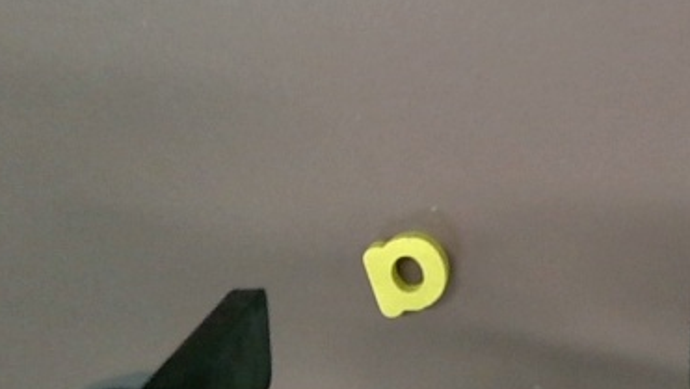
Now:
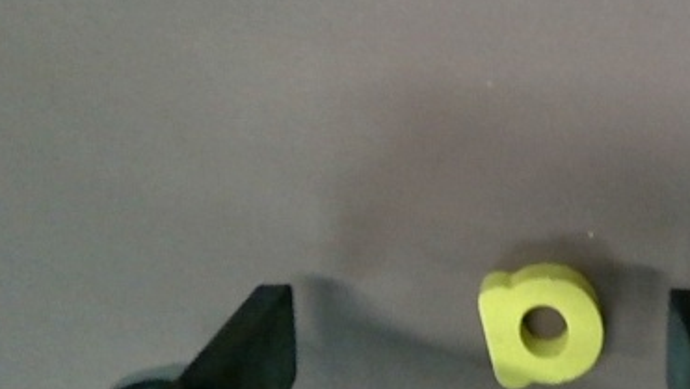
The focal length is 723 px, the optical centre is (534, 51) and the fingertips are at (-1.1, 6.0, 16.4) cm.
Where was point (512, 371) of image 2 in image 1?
[390, 304]
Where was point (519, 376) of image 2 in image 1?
[395, 308]
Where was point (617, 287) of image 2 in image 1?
[456, 243]
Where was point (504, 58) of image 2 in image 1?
[365, 100]
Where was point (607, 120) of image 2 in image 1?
[432, 132]
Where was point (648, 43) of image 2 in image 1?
[447, 80]
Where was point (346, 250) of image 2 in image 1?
[279, 242]
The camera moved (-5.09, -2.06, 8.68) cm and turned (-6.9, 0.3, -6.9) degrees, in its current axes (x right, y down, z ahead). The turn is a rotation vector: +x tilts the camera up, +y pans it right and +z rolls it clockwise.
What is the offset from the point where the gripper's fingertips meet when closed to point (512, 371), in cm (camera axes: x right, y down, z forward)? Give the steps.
Match in image 1: (390, 304)
Lens distortion: small
Corrected for the turn = (390, 304) rotated by (6.9, -0.3, 6.9) degrees = (367, 192)
Shift in y = 192 − 371 = -179 px
Pixels from centre = 192 − 51 = 141 px
Depth = (focal length × move down − pixels from centre × move ahead) ÷ shift = (723 × (-2.06) − 141 × 8.68) ÷ (-179) = (-1489.38 − 1223.88) ÷ (-179) = -2713.26 ÷ (-179) = 15.2 cm
Right of the camera = (x − centre x) × depth ÷ focal length = (512 − 534) × 15.2 ÷ 723 = -0.5 cm
Down from the camera = (y − centre y) × depth ÷ focal length = (371 − 51) × 15.2 ÷ 723 = 6.7 cm
Offset = (right, down, depth) − fingertips = (-0.5, 6.7, 15.2) − (-1.1, 6.0, 16.4) = (0.6, 0.7, -1.2) cm
Would closing now pinch that exact spot? yes
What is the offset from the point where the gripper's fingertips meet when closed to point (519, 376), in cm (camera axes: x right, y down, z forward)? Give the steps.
Match in image 1: (395, 308)
Lens distortion: small
Corrected for the turn = (395, 308) rotated by (6.9, -0.3, 6.9) degrees = (372, 196)
Shift in y = 196 − 376 = -180 px
Pixels from centre = 196 − 51 = 145 px
Depth = (focal length × move down − pixels from centre × move ahead) ÷ shift = (723 × (-2.06) − 145 × 8.68) ÷ (-180) = (-1489.38 − 1258.6) ÷ (-180) = -2747.98 ÷ (-180) = 15.3 cm
Right of the camera = (x − centre x) × depth ÷ focal length = (519 − 534) × 15.3 ÷ 723 = -0.3 cm
Down from the camera = (y − centre y) × depth ÷ focal length = (376 − 51) × 15.3 ÷ 723 = 6.9 cm
Offset = (right, down, depth) − fingertips = (-0.3, 6.9, 15.3) − (-1.1, 6.0, 16.4) = (0.8, 0.9, -1.1) cm
Would closing now pinch that exact spot? yes
